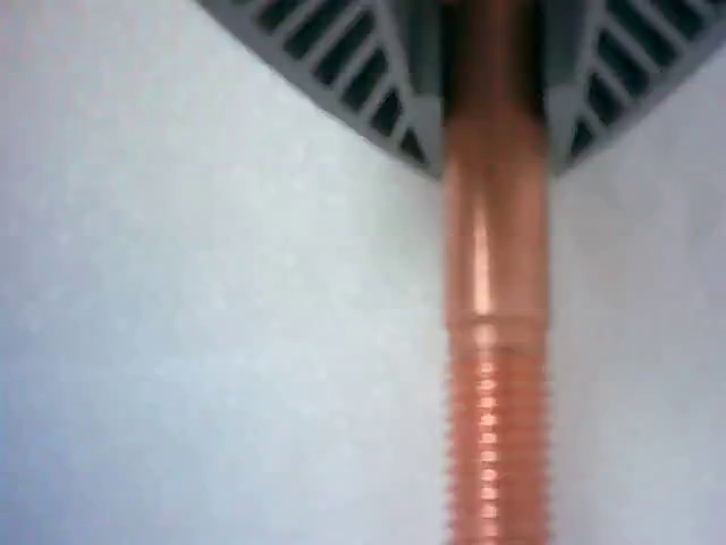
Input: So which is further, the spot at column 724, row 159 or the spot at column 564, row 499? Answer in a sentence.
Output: Depth comparison of the spot at column 724, row 159 and the spot at column 564, row 499: the farther is the spot at column 564, row 499.
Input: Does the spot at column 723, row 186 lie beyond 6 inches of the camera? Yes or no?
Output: no
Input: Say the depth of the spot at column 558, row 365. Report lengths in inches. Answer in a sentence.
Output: Judging by eye, the spot at column 558, row 365 is 4.7 inches from the camera.
